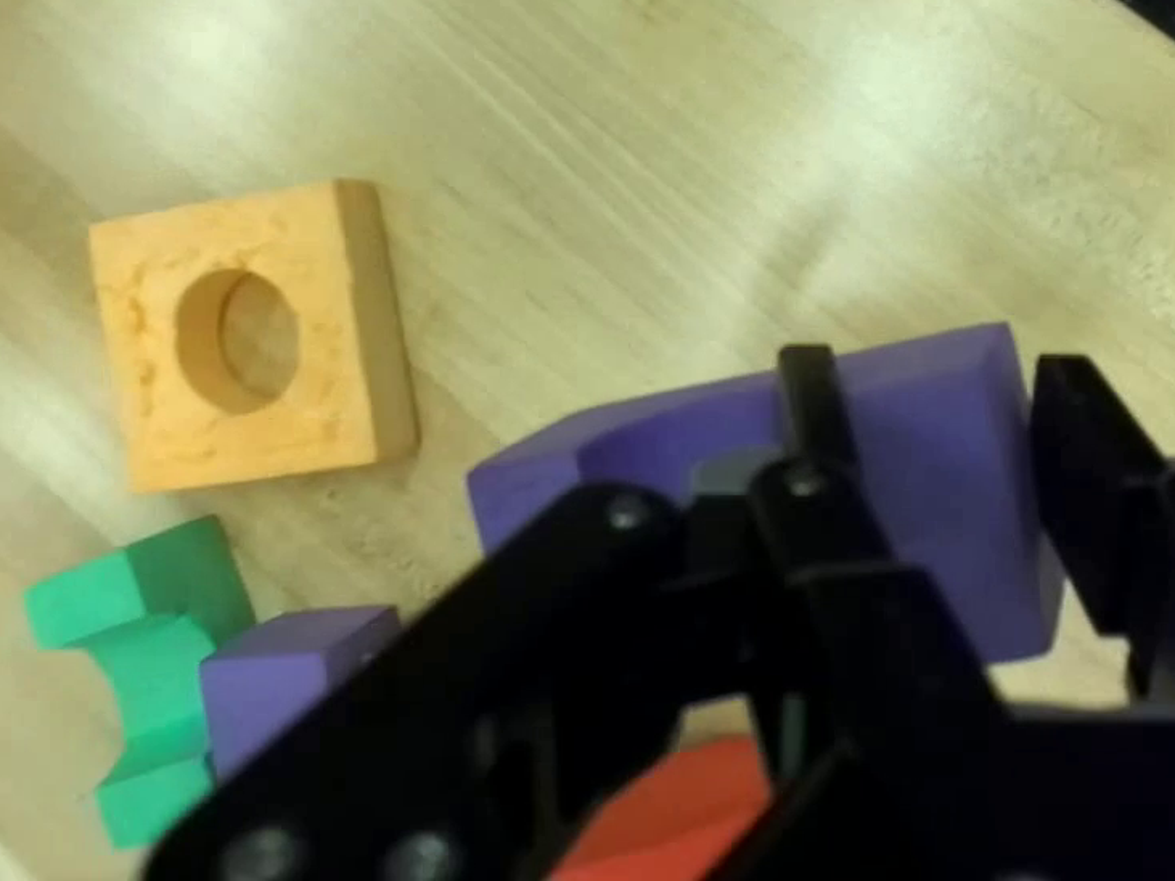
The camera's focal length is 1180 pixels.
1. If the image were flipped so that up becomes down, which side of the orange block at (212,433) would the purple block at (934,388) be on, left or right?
right
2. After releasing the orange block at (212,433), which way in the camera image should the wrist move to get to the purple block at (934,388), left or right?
right
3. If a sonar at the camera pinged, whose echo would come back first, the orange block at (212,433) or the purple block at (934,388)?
the purple block
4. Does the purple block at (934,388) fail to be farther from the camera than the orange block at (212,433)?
yes
